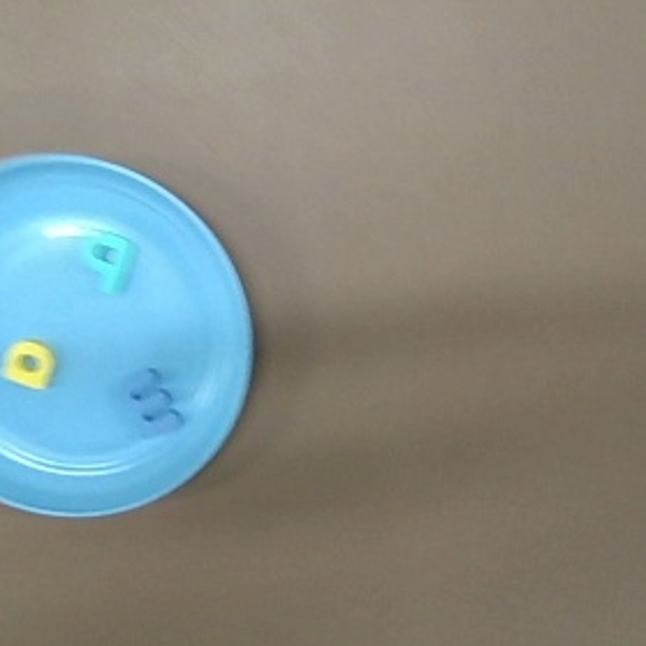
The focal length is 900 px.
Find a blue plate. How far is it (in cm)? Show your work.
Position in the image: (63, 323)
Endpoints: (64, 156), (64, 515)
Size in the image = 515 - 156 = 359 px
Physical size ≈ 19.9 cm
Distance = focal length * physical size / size in the image = 900 * 19.9 / 359 = 49.9 cm
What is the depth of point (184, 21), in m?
0.471
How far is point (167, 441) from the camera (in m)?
0.514
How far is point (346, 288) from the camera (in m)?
0.505
